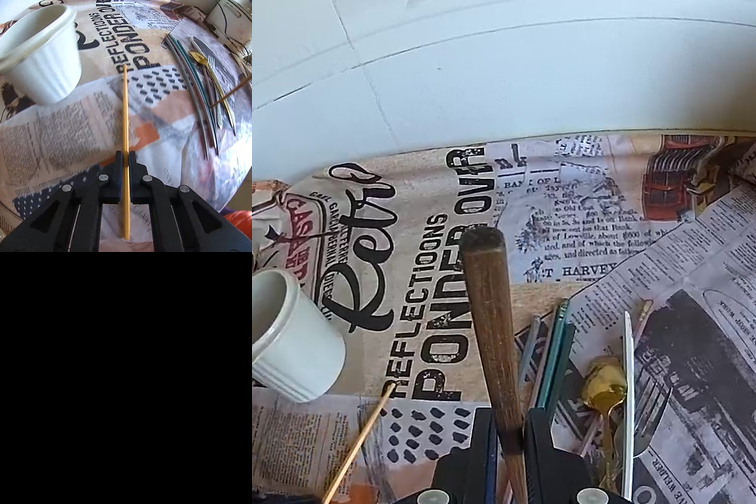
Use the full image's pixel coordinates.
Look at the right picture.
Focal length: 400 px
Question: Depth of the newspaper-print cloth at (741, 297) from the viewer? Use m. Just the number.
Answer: 0.293

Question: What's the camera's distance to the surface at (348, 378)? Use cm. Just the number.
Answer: 32.2

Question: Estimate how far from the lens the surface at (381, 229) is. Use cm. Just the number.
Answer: 44.9

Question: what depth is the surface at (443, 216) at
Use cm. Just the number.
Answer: 43.6

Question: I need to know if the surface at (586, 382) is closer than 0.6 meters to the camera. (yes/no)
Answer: Yes

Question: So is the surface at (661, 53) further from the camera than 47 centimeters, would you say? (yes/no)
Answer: No

